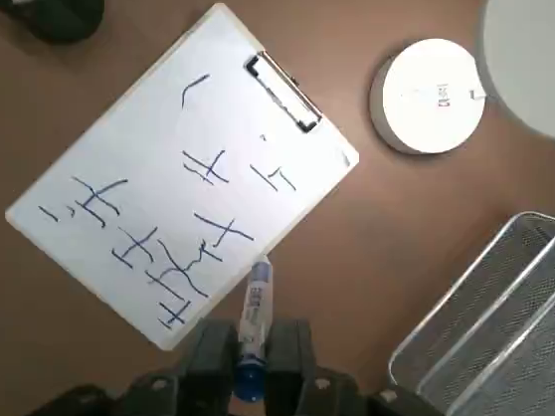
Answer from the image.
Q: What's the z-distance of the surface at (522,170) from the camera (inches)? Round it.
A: about 18in
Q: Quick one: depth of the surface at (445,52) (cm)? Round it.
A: about 40cm
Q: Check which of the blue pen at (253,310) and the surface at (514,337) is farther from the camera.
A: the surface at (514,337)
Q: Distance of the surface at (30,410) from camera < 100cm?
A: yes
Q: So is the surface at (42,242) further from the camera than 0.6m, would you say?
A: no
